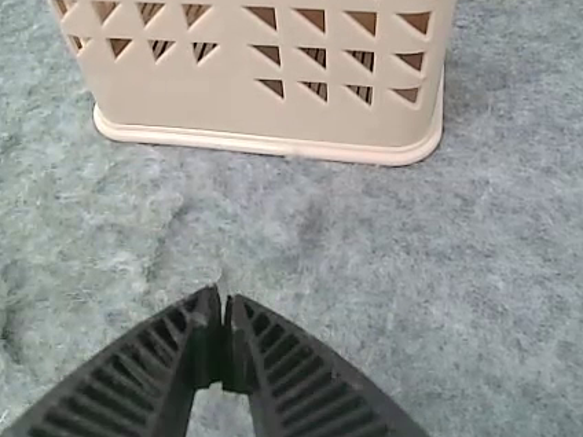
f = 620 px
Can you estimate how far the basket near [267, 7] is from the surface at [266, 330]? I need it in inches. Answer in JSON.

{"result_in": 4.3}

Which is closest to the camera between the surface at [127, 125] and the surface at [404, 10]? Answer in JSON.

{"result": "surface at [404, 10]"}

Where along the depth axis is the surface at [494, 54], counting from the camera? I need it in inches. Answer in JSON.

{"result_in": 10.5}

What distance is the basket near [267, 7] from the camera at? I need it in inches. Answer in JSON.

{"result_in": 7.4}

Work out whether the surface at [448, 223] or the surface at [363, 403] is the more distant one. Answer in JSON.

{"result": "surface at [448, 223]"}

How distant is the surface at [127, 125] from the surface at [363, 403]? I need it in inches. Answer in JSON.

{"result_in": 7.1}

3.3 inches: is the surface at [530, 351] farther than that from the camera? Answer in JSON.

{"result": true}

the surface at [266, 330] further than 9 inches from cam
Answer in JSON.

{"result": false}

